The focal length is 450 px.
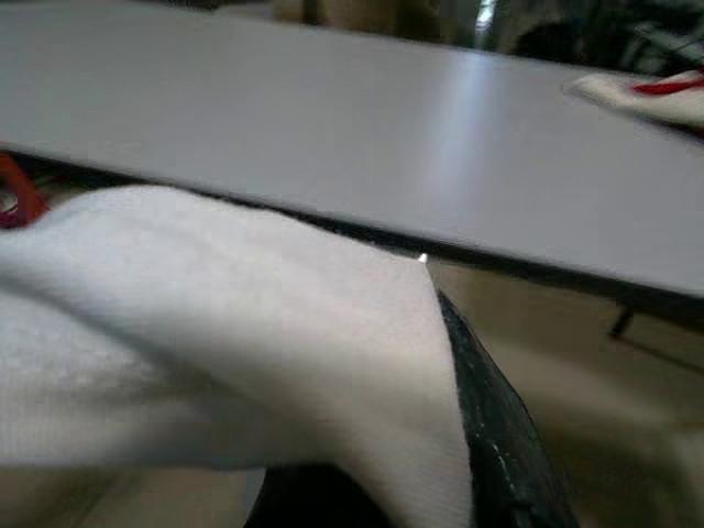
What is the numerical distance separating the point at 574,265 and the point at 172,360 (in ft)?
0.941

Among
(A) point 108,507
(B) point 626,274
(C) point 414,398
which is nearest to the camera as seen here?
(C) point 414,398

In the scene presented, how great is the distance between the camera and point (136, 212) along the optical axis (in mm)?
68

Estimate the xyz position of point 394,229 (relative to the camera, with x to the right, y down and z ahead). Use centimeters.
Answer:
(2.7, -2.1, 29.6)

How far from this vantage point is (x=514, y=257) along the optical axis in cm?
29.2

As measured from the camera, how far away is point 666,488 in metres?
0.888

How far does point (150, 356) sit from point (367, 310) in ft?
0.100

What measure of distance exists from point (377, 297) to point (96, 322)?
3.9cm

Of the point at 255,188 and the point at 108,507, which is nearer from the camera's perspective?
the point at 255,188

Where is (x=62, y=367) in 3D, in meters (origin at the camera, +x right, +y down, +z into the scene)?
(-0.039, 0.014, 0.059)

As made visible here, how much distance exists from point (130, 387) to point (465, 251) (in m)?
0.254

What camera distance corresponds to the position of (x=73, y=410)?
0.060m

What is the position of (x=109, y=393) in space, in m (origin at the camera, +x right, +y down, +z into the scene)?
(-0.033, 0.018, 0.061)

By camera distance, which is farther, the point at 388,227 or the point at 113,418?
the point at 388,227

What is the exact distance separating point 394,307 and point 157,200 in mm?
41

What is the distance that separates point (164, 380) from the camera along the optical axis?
0.062 m

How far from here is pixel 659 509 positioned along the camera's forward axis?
0.849m

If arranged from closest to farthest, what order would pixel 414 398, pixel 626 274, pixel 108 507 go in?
pixel 414 398 < pixel 626 274 < pixel 108 507

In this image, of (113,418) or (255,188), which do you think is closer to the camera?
(113,418)

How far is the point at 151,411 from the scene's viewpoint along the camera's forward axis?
63 millimetres

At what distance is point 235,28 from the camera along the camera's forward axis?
31.86 inches

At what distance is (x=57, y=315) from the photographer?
0.061 m
